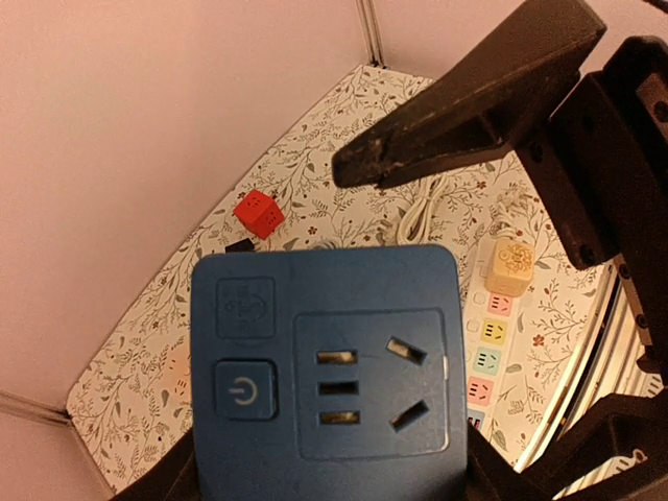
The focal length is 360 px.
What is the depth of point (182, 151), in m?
0.603
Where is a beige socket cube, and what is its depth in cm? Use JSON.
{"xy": [511, 266], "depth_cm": 41.3}
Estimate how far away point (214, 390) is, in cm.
6.9
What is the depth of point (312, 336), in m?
0.072
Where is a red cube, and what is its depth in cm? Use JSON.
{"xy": [258, 213], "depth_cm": 60.5}
